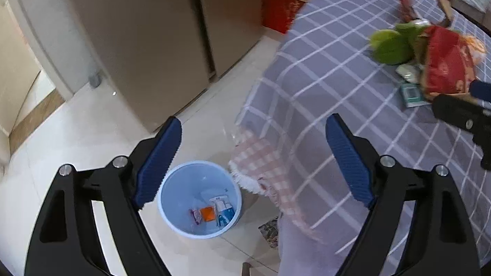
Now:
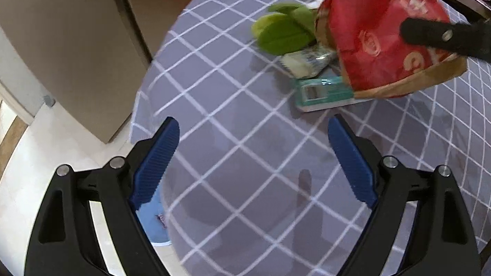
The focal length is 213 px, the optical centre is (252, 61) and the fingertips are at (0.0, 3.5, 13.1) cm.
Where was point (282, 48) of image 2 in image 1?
[391, 58]
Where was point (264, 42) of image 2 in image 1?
[379, 52]
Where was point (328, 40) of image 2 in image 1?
[420, 57]
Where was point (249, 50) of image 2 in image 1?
[362, 55]
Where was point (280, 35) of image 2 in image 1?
[391, 47]
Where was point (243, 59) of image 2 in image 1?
[359, 61]
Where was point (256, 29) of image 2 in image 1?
[373, 40]
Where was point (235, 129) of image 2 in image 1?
[362, 111]
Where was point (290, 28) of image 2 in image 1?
[399, 44]
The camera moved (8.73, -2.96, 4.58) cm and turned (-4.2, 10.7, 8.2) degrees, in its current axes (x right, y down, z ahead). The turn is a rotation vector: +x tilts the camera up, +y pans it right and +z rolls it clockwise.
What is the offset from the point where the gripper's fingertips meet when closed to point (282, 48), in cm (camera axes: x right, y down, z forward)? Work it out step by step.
Match in image 1: (391, 58)
Lens distortion: too large to triangulate
Estimated depth ≈ 19.5 cm
Right of the camera = (x − centre x) × depth ÷ focal length = (282 − 252) × 19.5 ÷ 213 = 2.7 cm
Down from the camera = (y − centre y) × depth ÷ focal length = (48 − 61) × 19.5 ÷ 213 = -1.2 cm
From the fingertips = (right, down, depth) − fingertips = (2.7, -1.2, 19.5) − (0.0, 3.5, 13.1) = (2.7, -4.7, 6.4) cm
Between the fingers? no
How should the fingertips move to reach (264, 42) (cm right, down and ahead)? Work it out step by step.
Match in image 1: (379, 52)
Lens distortion: too large to triangulate
Estimated depth ≈ 19.5 cm
Right of the camera = (x − centre x) × depth ÷ focal length = (264 − 252) × 19.5 ÷ 213 = 1.1 cm
Down from the camera = (y − centre y) × depth ÷ focal length = (42 − 61) × 19.5 ÷ 213 = -1.7 cm
From the fingertips = (right, down, depth) − fingertips = (1.1, -1.7, 19.5) − (0.0, 3.5, 13.1) = (1.1, -5.2, 6.4) cm
Between the fingers? no
